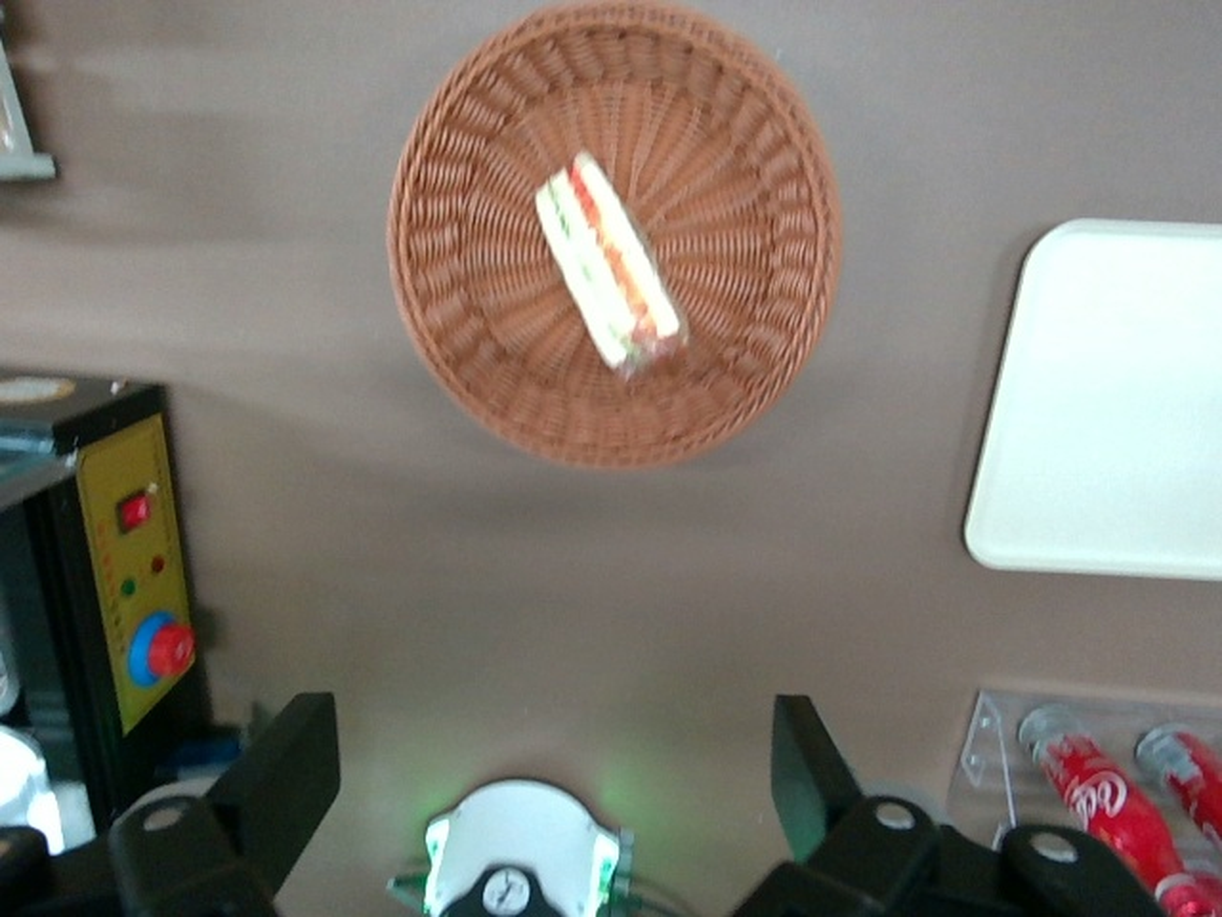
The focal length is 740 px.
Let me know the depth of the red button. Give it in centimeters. 55.8 centimetres.
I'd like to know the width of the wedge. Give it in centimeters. 5.4 centimetres.
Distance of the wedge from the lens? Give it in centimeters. 44.6 centimetres.
